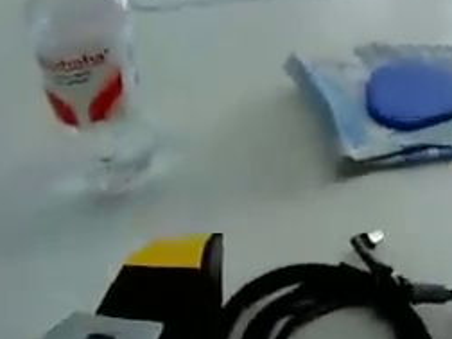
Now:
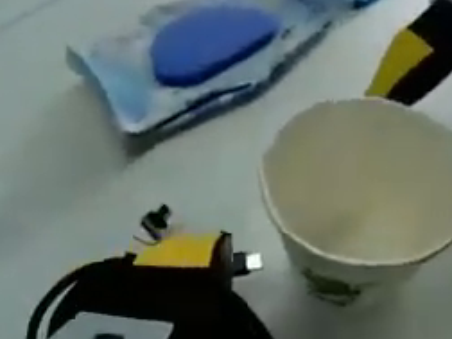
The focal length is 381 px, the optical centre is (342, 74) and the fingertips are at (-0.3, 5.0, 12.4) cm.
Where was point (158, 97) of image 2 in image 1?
[373, 132]
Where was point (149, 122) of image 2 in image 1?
[367, 154]
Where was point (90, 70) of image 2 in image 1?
[316, 87]
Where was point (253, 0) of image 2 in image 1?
out of view
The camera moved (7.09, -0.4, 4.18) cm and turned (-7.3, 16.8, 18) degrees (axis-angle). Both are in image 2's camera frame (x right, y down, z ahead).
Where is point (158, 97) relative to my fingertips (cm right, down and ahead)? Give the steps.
Same point in image 1: (373, 132)
Lens distortion: too large to triangulate
Depth ~ 23.1 cm
Right of the camera ~ -12.1 cm
Down from the camera ~ 1.6 cm
From the fingertips = (right, down, depth) - fingertips = (-12.1, 1.6, 23.1) - (-0.3, 5.0, 12.4) = (-11.8, -3.4, 10.7) cm
Would the fingertips close on that exact spot? no
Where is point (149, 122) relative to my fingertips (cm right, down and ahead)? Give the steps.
Same point in image 1: (367, 154)
Lens distortion: too large to triangulate
Depth ~ 20.9 cm
Right of the camera ~ -11.7 cm
Down from the camera ~ 2.9 cm
From the fingertips = (right, down, depth) - fingertips = (-11.7, 2.9, 20.9) - (-0.3, 5.0, 12.4) = (-11.4, -2.1, 8.5) cm
Would the fingertips close on that exact spot? no
